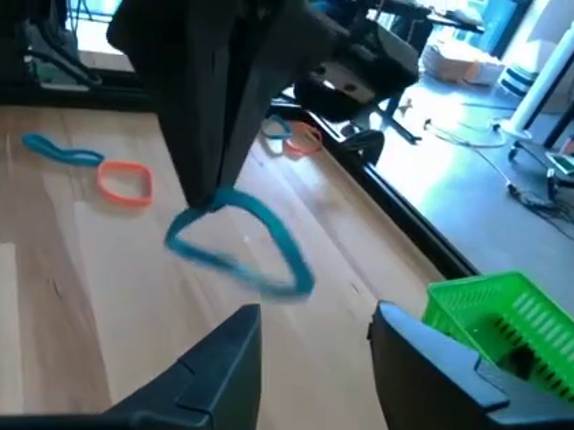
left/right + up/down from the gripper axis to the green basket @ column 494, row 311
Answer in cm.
17.2 centimetres right, 13.1 centimetres down
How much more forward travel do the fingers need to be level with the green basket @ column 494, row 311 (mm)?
238 millimetres
